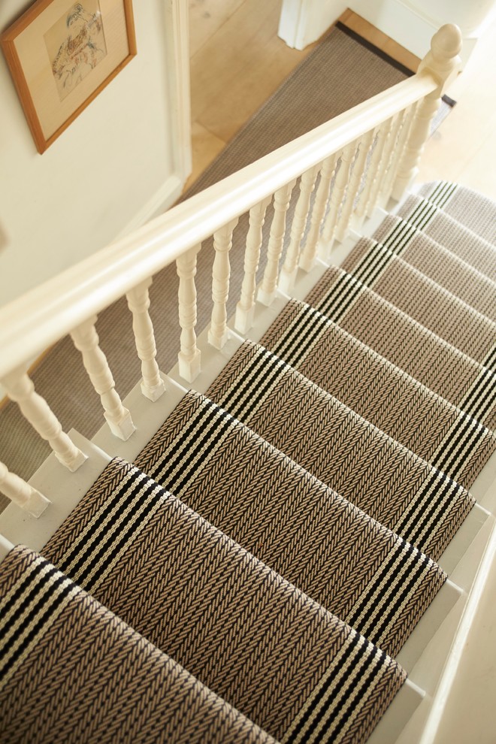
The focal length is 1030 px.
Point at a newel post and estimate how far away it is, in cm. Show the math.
Location: (430, 104)
Edge pixels: (397, 201), (454, 25)
Span in pixels = sqrt((454 - 397)^2 + (201 - 25)^2) = 185 px
Physical span ≈ 85.0 cm
Distance = focal length * physical span / span in pixels = 1030 * 85.0 / 185 = 473.2 cm
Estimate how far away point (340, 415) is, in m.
4.065
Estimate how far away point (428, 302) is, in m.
5.019
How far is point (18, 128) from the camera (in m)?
4.467
